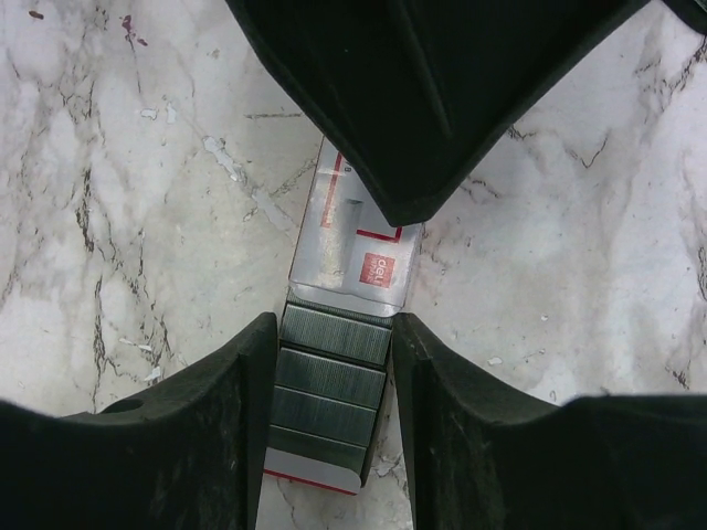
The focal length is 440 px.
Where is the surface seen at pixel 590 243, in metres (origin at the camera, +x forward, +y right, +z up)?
(0.157, 0.085, 0.009)

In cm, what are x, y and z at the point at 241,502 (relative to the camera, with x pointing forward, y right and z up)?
(9.8, -2.6, -5.3)

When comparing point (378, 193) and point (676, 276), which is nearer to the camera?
point (378, 193)

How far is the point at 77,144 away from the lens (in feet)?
0.520

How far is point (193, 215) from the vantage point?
157mm

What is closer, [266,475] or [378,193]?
[378,193]

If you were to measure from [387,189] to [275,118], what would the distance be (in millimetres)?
71

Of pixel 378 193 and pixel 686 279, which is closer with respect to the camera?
pixel 378 193

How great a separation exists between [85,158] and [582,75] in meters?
0.187

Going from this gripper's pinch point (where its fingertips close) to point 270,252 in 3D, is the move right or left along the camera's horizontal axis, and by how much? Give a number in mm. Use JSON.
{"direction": "left", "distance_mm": 24}

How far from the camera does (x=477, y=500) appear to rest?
63 millimetres

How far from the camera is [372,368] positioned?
14.5 centimetres

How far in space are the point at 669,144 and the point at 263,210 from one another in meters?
0.152

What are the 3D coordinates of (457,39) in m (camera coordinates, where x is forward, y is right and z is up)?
(0.077, 0.018, 0.041)

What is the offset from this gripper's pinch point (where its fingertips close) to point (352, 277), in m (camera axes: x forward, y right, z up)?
(-0.005, 0.006, 0.015)

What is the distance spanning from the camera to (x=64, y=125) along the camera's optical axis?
159 mm

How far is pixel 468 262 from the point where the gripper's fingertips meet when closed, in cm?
5.2

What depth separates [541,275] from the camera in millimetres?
156

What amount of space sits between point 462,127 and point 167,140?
0.114 m

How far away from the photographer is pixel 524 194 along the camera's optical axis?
158 millimetres

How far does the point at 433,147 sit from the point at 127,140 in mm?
120

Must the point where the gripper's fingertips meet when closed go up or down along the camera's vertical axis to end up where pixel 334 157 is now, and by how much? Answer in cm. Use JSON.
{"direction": "up", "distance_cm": 5.5}

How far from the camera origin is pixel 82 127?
6.26 inches

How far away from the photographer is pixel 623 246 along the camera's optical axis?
0.515ft

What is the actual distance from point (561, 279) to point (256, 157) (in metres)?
0.119
